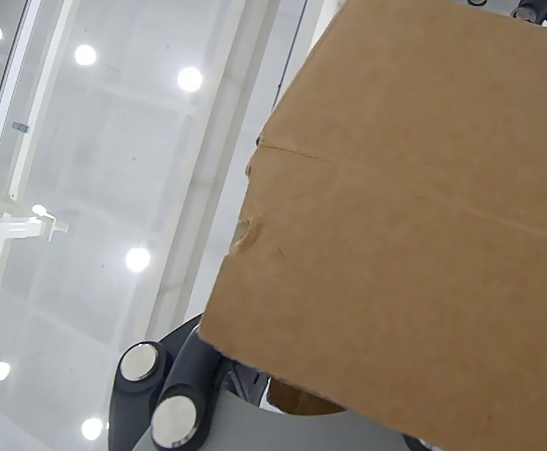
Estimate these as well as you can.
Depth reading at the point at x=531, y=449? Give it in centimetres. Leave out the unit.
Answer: 5.3
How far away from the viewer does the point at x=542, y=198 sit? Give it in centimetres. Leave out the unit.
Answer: 6.7
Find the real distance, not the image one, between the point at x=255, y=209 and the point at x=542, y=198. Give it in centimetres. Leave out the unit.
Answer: 6.1
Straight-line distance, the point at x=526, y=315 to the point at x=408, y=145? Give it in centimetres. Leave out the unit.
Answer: 4.1
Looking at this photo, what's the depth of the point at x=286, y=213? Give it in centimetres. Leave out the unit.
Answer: 7.4
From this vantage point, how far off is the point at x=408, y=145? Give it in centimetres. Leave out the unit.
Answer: 7.6
